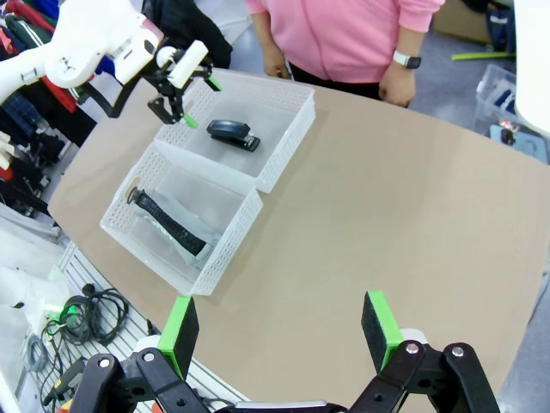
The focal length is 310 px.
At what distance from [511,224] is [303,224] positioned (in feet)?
1.195

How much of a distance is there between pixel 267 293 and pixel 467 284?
32.4 centimetres

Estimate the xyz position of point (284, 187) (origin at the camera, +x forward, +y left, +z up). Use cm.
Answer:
(57.3, -1.7, 4.6)

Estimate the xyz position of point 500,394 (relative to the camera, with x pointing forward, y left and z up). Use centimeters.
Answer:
(92.4, -97.1, -78.5)

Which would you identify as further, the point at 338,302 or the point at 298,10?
the point at 298,10

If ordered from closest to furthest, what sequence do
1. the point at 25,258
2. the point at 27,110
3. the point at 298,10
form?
1. the point at 298,10
2. the point at 27,110
3. the point at 25,258

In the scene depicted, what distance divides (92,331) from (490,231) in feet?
3.113

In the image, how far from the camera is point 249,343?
477 mm

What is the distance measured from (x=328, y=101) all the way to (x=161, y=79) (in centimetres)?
34.5

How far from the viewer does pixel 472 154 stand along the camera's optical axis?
48.3 cm

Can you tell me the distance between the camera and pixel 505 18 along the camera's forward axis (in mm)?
1278

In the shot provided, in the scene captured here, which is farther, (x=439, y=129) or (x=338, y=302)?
(x=439, y=129)

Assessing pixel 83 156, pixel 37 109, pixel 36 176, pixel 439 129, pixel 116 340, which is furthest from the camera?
pixel 36 176

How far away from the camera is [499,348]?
352 millimetres

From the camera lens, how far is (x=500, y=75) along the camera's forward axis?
4.600 feet

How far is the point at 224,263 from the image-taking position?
0.529 m

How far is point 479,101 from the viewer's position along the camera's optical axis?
136.0cm

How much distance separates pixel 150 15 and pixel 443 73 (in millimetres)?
2005

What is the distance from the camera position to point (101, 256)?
650mm

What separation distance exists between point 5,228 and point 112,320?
1.426 m

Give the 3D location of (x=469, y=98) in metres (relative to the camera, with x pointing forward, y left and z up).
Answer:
(1.524, -1.154, 0.676)

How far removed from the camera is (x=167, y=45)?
445 mm

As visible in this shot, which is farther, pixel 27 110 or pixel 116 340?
pixel 27 110
